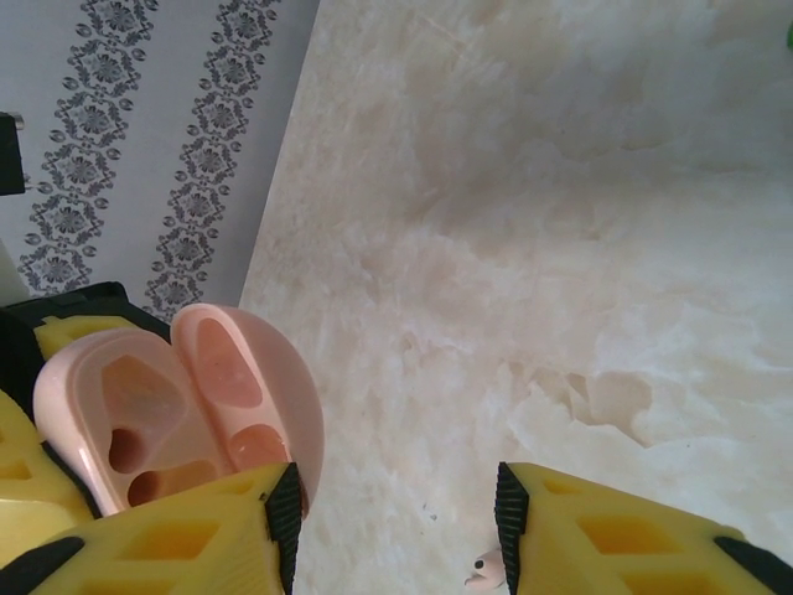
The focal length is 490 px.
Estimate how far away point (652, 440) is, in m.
0.193
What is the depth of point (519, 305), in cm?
26.1
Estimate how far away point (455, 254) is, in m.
0.311
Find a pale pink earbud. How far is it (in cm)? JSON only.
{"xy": [488, 577], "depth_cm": 24.1}
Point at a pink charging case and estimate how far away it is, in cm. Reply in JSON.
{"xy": [150, 418], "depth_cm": 9.0}
